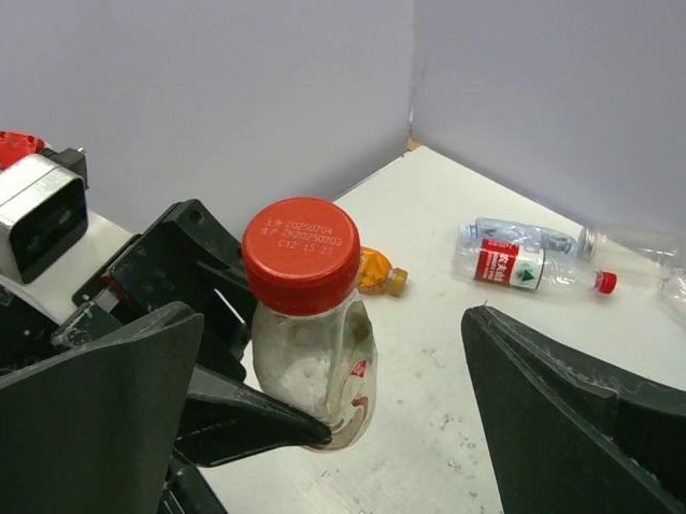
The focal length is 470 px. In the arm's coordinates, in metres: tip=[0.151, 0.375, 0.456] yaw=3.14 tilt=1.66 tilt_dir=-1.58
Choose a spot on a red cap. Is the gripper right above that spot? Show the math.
Red cap: at (302, 242)
Where the gripper would land: below the image
Error right in the image ≈ -0.007 m
Error up in the image ≈ 0.019 m
Image right, in the arm's axes = (cos(yaw), sin(yaw)) = (cos(3.14), sin(3.14)) = (-1.000, 0.002)
Image up, in the arm's axes = (-sin(yaw), cos(yaw)) = (-0.002, -1.000)
Move = error right × image right + error up × image up = -0.007 × (-1.000, 0.002) + 0.019 × (-0.002, -1.000) = (0.007, -0.019) m
Goal = tip + move = (0.151, 0.375) + (0.007, -0.019) = (0.158, 0.356) m
Length of the move = √(0.007² + (-0.019)²) = 0.02025 m
Lined up (within 0.02 m)? 0.02025 ≥ 0.02, so no
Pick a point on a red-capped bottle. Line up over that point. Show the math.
Red-capped bottle: at (314, 347)
Where the gripper would land: below the image
Error right in the image ≈ -0.008 m
Error up in the image ≈ 0.008 m
Image right, in the arm's axes = (cos(yaw), sin(yaw)) = (cos(3.14), sin(3.14)) = (-1.000, 0.002)
Image up, in the arm's axes = (-sin(yaw), cos(yaw)) = (-0.002, -1.000)
Move = error right × image right + error up × image up = -0.008 × (-1.000, 0.002) + 0.008 × (-0.002, -1.000) = (0.008, -0.008) m
Goal = tip + move = (0.151, 0.375) + (0.008, -0.008) = (0.159, 0.367) m
Length of the move = √(0.008² + (-0.008)²) = 0.011 m
Lined up before the move (within 0.02 m)? 0.011 < 0.02, so yes
